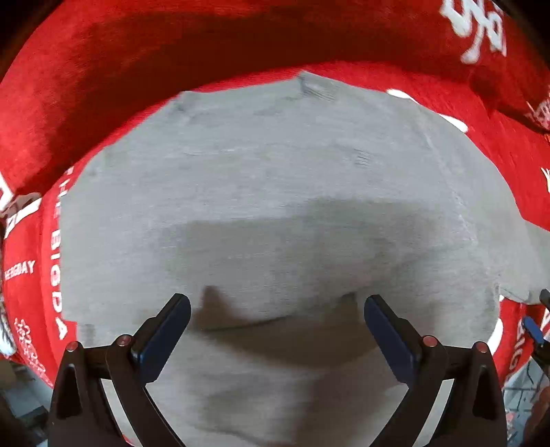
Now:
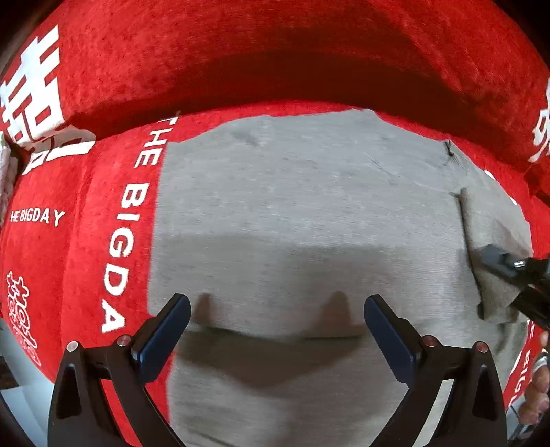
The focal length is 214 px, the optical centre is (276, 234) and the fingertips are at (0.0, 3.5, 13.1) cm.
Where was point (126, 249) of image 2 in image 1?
[58, 278]
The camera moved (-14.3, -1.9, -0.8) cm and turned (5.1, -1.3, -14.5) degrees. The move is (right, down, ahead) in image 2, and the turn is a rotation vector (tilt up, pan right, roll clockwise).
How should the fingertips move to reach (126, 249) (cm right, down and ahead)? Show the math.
Same point in image 1: (58, 278)
Lens distortion: too large to triangulate
Depth ≈ 17.5 cm
Right of the camera ≈ -15.0 cm
Down from the camera ≈ 1.5 cm
From the fingertips = (right, down, depth) − fingertips = (-15.0, 1.5, 17.5) − (0.0, 3.5, 13.1) = (-15.0, -2.0, 4.4) cm
Between the fingers? no
